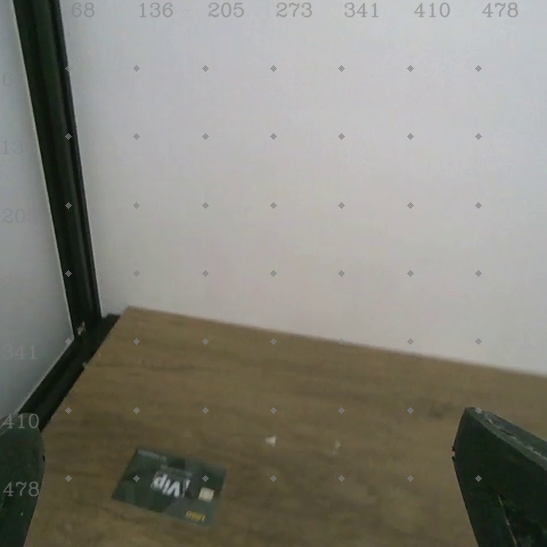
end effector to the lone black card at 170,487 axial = 19.5 cm
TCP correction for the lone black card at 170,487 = 6.5 cm left and 24.8 cm down
